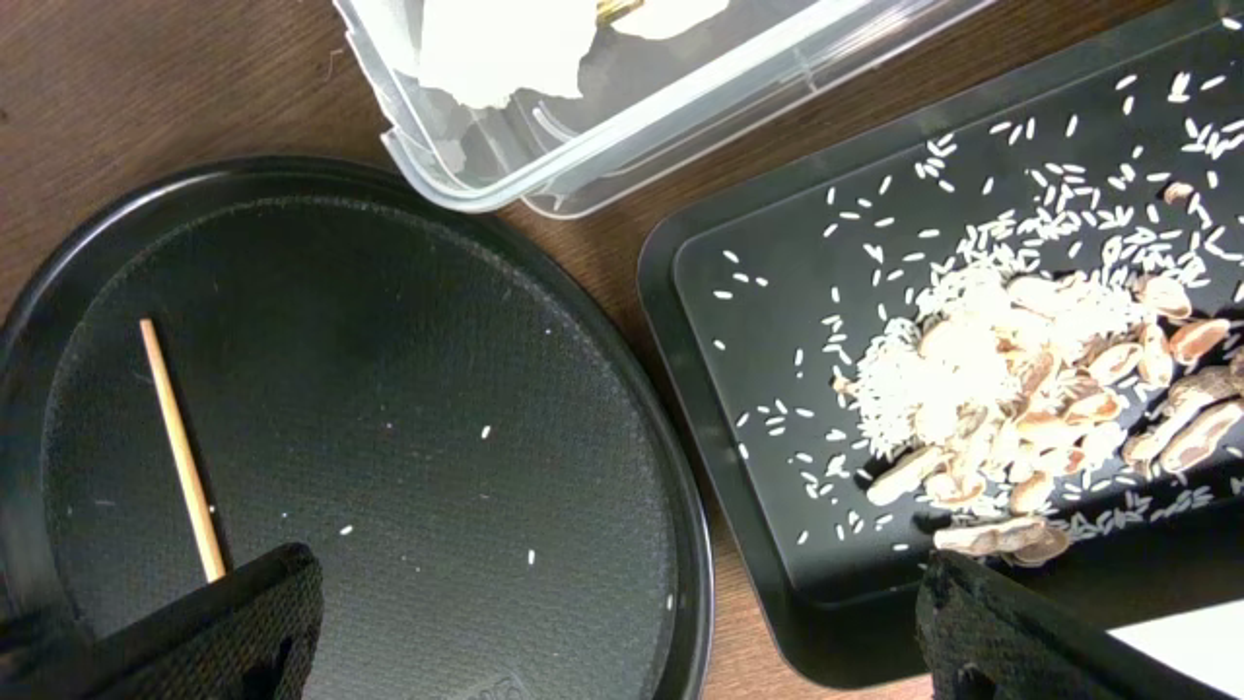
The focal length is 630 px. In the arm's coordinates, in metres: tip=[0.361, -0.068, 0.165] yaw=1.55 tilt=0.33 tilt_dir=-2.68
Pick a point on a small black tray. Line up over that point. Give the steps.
Small black tray: at (836, 590)
Going straight down, the gripper lands at: (682, 378)
Gap right in the picture ≈ 0.066 m
Gap up in the picture ≈ -0.090 m
Picture right, in the arm's axes = (cos(yaw), sin(yaw)) = (cos(1.55), sin(1.55)) = (0.021, 1.000)
Picture up, in the arm's axes = (-sin(yaw), cos(yaw)) = (-1.000, 0.021)
Move = gap right · picture right + gap up · picture up = 0.066 · (0.021, 1.000) + (-0.090) · (-1.000, 0.021) = (0.091, 0.064) m
New position = tip + move = (0.361, -0.068) + (0.091, 0.064) = (0.452, -0.004) m
Distance to move = √(0.091² + 0.064²) = 0.111 m
Lined up before moving (within 0.02 m)? 0.111 ≥ 0.02, so no
